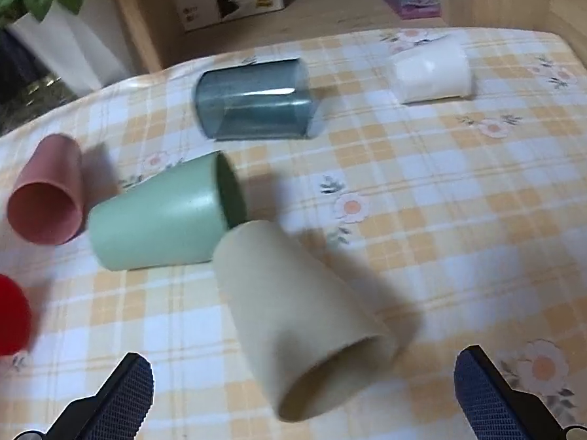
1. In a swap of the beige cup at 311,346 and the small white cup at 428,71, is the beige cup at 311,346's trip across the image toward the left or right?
right
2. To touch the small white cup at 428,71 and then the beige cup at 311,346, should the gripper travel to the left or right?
left
